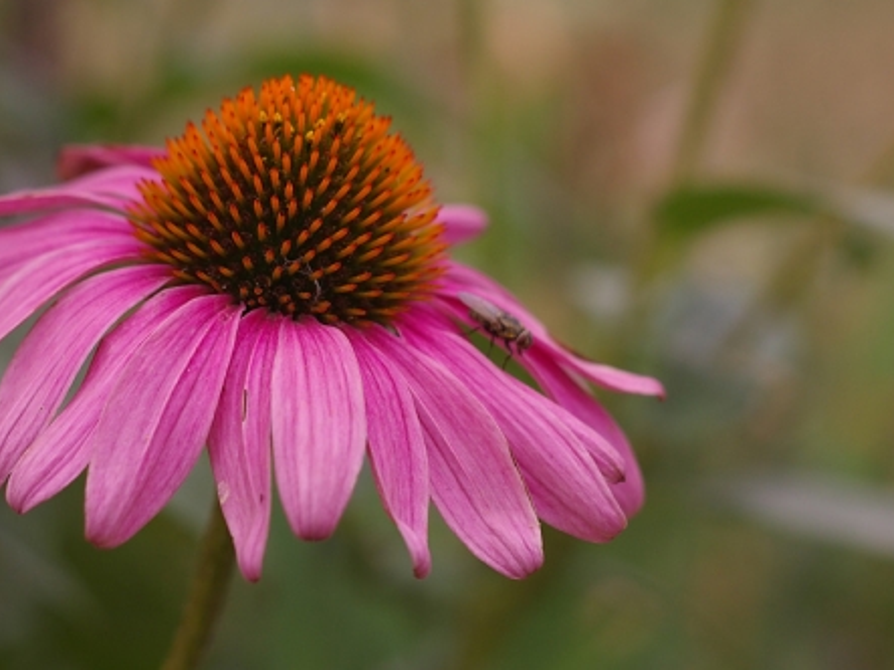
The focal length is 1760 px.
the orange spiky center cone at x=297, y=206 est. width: 3.5 cm
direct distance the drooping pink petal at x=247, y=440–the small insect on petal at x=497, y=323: 3.5 cm
